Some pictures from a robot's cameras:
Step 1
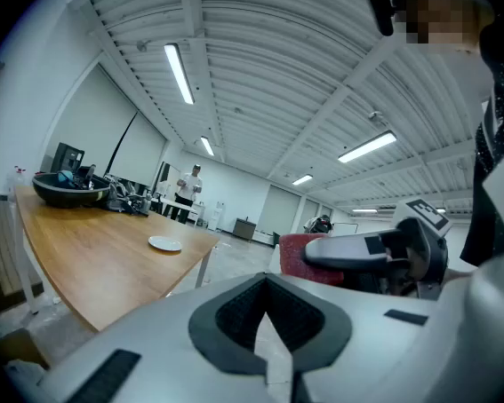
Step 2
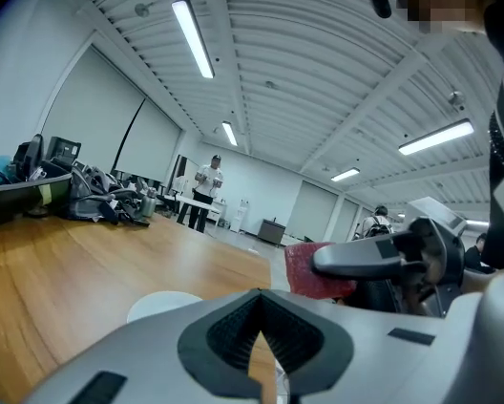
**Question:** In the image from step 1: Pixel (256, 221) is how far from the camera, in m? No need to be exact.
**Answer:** The depth is 5.1 m.

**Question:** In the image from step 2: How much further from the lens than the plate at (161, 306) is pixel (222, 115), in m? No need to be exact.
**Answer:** Close to 3.2 m.

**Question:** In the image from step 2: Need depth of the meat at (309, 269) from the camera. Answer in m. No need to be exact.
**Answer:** Around 0.1 m.

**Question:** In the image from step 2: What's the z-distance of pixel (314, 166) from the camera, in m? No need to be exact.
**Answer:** Somewhere near 4.2 m.

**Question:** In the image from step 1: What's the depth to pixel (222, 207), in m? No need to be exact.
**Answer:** I'd estimate 5.1 m.

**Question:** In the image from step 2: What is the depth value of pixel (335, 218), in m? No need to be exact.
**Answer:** Maybe 4.4 m.

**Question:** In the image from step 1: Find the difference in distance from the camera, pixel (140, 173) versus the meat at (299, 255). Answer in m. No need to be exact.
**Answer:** Estimated 3.5 m.

